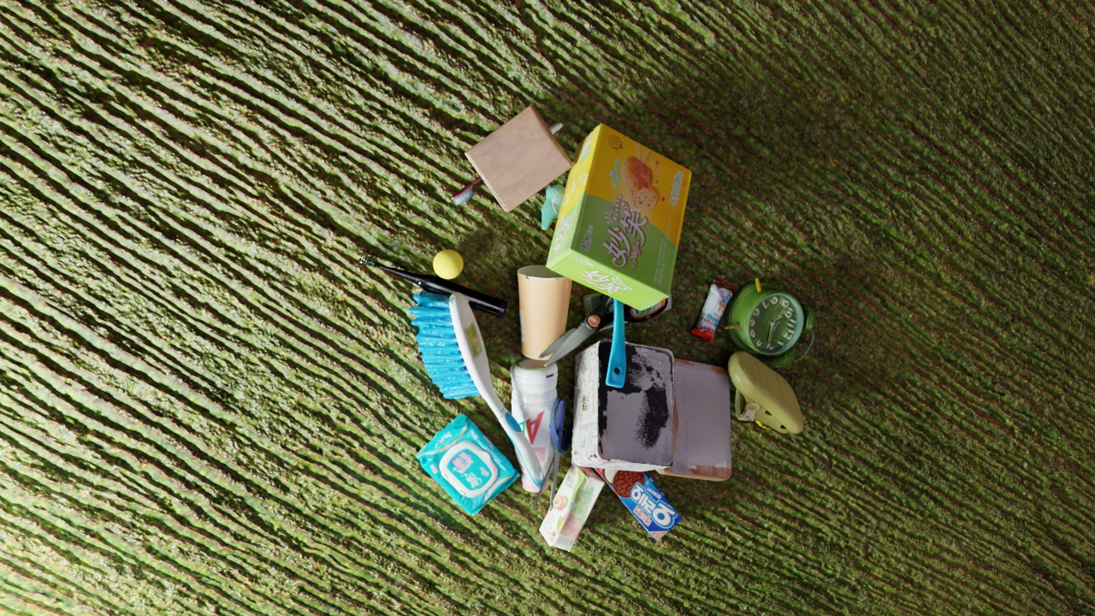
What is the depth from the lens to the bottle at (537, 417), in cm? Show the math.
Edges: (534, 360), (536, 493)
Real span parallel to the image plane ≈ 19.4 cm
Apparent span = sqrt((536 - 534)^2 + (493 - 360)^2) = 133 px
Focal length ≈ 780 px
Distance = focal length * real span / apparent span = 780 * 19.4 / 133 = 113.8 cm
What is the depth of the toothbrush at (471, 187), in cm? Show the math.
Edges: (452, 203), (563, 125)
Real span parallel to the image plane ≈ 18.6 cm
Apparent span = sqrt((563 - 452)^2 + (203 - 125)^2) = 136 px
Distance = focal length * real span / apparent span = 780 * 18.6 / 136 = 106.7 cm
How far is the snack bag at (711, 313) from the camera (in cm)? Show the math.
Edges: (726, 280), (700, 337)
Real span parallel to the image plane ≈ 9.8 cm
Apparent span = sqrt((726 - 700)^2 + (337 - 280)^2) = 63 px
Distance = focal length * real span / apparent span = 780 * 9.8 / 63 = 121.3 cm
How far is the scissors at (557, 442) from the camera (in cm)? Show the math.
Edges: (556, 398), (536, 504)
Real span parallel to the image plane ≈ 15.5 cm
Apparent span = sqrt((556 - 536)^2 + (504 - 398)^2) = 108 px
Distance = focal length * real span / apparent span = 780 * 15.5 / 108 = 111.9 cm
